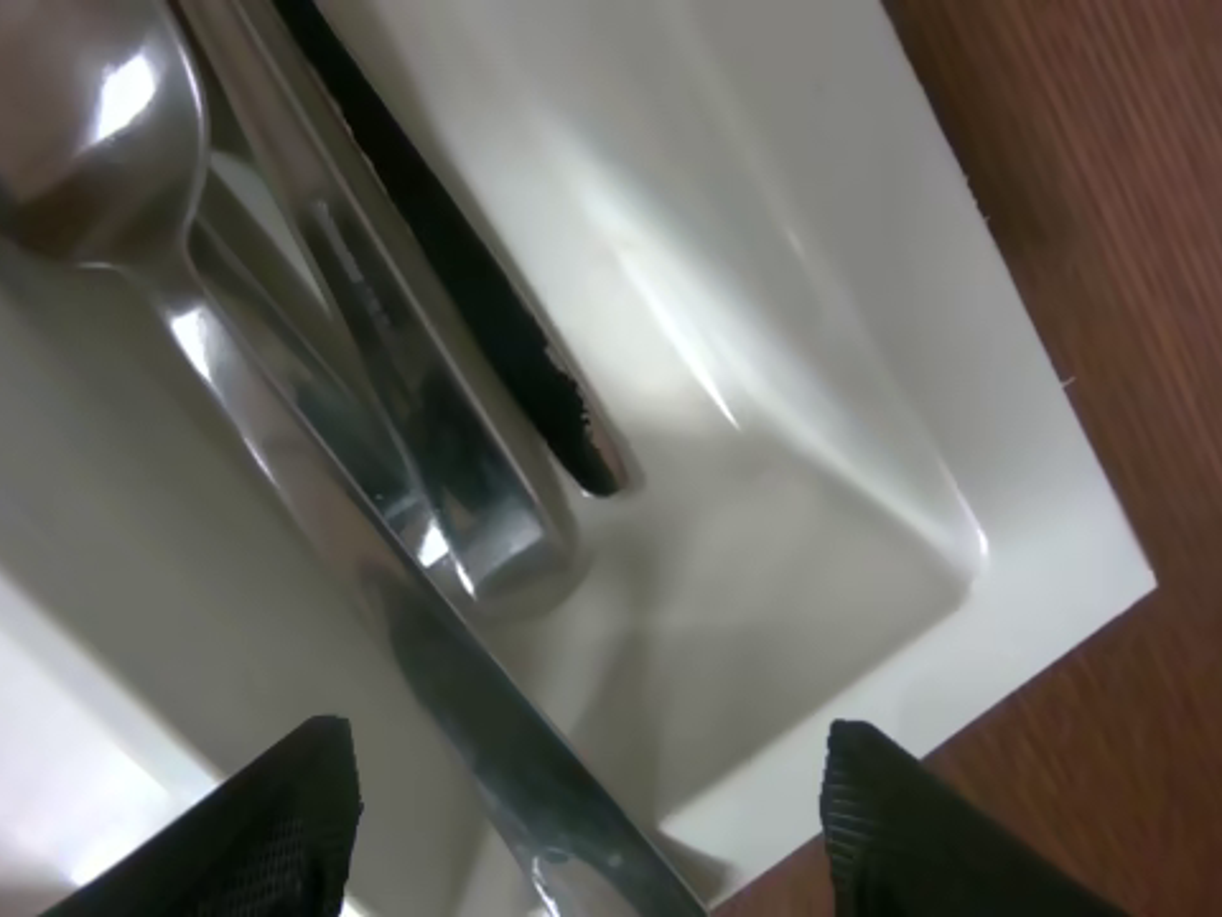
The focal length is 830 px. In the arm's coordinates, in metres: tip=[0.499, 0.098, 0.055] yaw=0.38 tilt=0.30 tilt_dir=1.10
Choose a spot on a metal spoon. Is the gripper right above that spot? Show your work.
Metal spoon: at (24, 100)
Spot straight below the gripper: (510, 579)
Gap right in the image ~ -0.060 m
Gap up in the image ~ 0.074 m
Image right, in the arm's axes = (cos(yaw), sin(yaw)) = (cos(0.38), sin(0.38)) = (0.929, 0.371)
Image up, in the arm's axes = (-sin(yaw), cos(yaw)) = (-0.371, 0.929)
Move = gap right * image right + gap up * image up = -0.060 * (0.929, 0.371) + 0.074 * (-0.371, 0.929) = (-0.083, 0.046) m
Target = tip + move = (0.499, 0.098) + (-0.083, 0.046) = (0.416, 0.144) m
Distance to move = sqrt((-0.083)**2 + 0.046**2) = 0.095 m
Lined up (within 0.02 m)? 0.095 >= 0.02, so no
